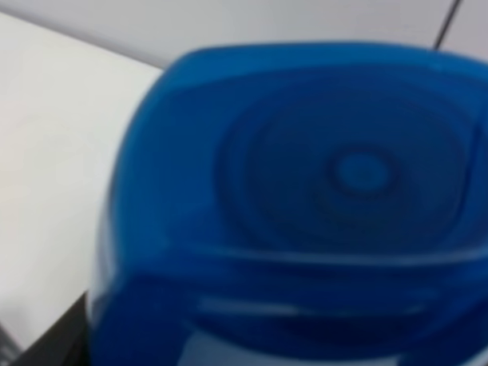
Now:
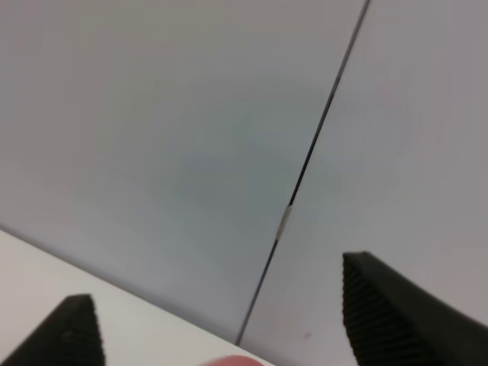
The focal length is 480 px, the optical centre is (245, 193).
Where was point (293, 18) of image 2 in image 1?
out of view
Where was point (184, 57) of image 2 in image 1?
out of view
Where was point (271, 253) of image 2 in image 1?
out of view
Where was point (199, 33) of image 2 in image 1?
out of view
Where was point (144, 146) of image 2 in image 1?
out of view
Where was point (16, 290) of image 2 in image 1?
out of view
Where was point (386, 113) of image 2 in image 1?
out of view
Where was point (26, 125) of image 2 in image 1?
out of view
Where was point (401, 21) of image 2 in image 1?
out of view
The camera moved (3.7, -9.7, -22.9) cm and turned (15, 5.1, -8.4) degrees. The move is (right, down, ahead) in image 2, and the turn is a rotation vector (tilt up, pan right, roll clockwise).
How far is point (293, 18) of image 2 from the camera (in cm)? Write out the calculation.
Same point in image 1: out of view, so can't triangulate
Estimated depth ≈ 38.2 cm
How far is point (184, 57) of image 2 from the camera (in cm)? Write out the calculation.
Same point in image 1: out of view, so can't triangulate
Estimated depth ≈ 43.6 cm
